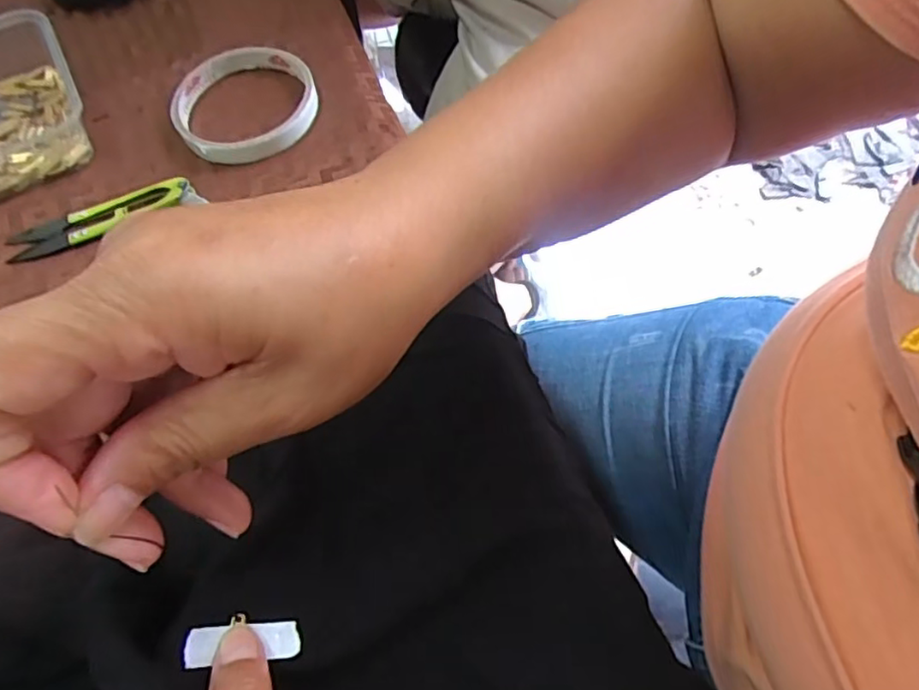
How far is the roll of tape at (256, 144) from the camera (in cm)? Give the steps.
Edge pixels: (169, 106), (319, 106)
Real size ≈ 9.0 cm
Apparent size = 319 − 169 = 150 px
Focal length ≈ 620 px
Depth = focal length × real size / apparent size = 620 × 9.0 / 150 = 37.2 cm
